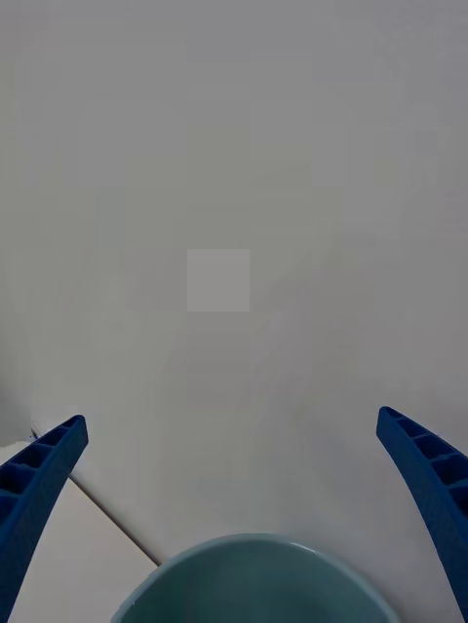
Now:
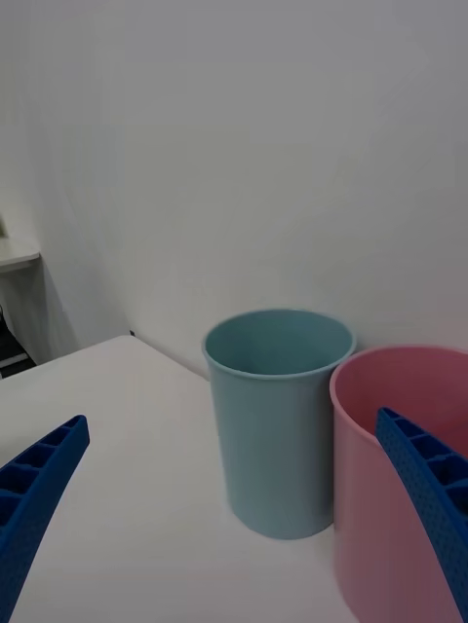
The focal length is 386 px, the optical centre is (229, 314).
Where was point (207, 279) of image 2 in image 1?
[122, 410]
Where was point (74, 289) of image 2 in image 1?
out of view
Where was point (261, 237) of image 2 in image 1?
[208, 378]
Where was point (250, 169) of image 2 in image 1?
[182, 260]
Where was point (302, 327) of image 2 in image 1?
[293, 576]
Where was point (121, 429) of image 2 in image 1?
out of view
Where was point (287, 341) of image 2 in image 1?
[262, 593]
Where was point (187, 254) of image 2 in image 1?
[91, 365]
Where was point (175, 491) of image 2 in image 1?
out of view
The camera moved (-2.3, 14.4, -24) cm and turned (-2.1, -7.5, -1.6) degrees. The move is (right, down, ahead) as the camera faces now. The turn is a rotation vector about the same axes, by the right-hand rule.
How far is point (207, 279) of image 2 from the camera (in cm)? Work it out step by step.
Same point in image 1: (122, 410)
Lens distortion: small
Corrected for the turn = (122, 410) rotated by (2.1, 7.5, 1.6) degrees = (173, 390)
Disparity in y = 390 - 279 = 111 px
Pixels from centre = 390 - 314 = 76 px
Depth = (focal length * move down - pixels from centre * move ahead) / disparity = (386 * 14.4 - 76 * (-24)) / 111 = (5558.4 - (-1824)) / 111 = 7382.4 / 111 = 66.5 cm
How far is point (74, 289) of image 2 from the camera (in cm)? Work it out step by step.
Same point in image 1: out of view, so can't triangulate
Depth ≈ 130.5 cm
